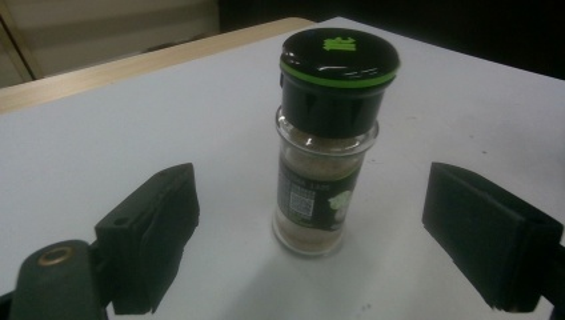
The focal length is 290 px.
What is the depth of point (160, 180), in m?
0.082
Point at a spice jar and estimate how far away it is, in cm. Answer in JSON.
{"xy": [340, 63], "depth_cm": 9.7}
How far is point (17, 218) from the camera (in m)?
0.167
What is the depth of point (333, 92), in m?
0.098
